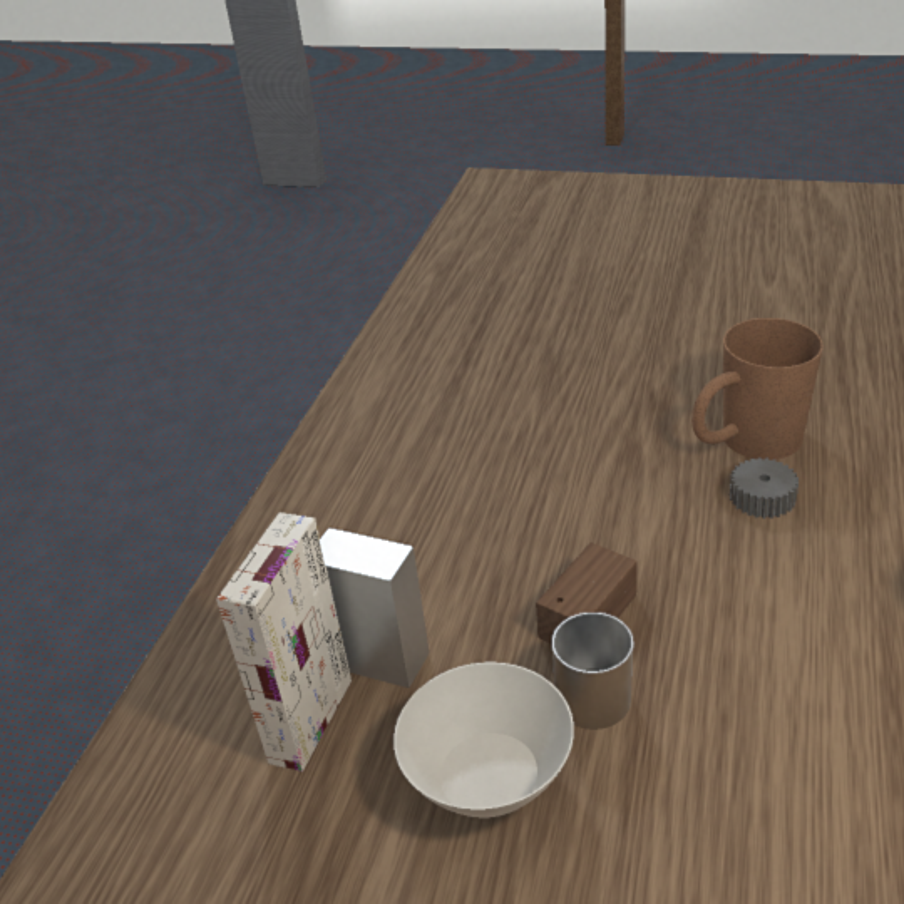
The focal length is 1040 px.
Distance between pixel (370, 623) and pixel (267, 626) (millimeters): 96
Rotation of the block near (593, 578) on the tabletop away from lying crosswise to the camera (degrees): 53
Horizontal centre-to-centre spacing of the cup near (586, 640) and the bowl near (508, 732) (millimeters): 83
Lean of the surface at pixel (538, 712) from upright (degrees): 30
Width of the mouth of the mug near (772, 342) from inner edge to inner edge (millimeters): 72
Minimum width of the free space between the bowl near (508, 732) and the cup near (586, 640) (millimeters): 11
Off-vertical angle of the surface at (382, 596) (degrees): 0
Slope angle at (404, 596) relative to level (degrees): 90
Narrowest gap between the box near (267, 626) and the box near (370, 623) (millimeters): 6
